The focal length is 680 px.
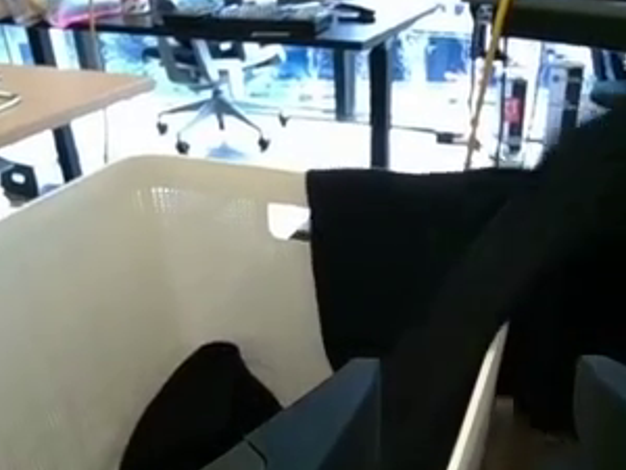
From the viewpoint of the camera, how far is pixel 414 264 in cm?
45.6

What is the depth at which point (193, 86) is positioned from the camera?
3.65 metres

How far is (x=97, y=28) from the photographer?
231.8 centimetres

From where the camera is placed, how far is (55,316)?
452 mm

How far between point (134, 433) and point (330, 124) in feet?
11.03

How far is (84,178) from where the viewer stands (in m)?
0.47

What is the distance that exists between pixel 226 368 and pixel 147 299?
0.08 metres

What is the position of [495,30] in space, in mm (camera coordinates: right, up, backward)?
(275, 305, -1001)

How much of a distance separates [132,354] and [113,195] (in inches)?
4.79

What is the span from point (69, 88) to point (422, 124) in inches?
93.91

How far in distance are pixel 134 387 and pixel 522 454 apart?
0.30 meters

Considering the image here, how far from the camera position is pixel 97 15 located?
235.8 centimetres

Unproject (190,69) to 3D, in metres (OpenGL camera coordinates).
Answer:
(-0.598, 0.827, -3.578)

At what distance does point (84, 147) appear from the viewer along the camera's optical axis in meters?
3.26

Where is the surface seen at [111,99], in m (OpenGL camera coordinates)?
(-0.388, 0.263, -1.406)

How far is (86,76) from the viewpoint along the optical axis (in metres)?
1.55

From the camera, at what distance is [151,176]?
50.2 cm

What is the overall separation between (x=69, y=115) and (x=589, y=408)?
4.334ft
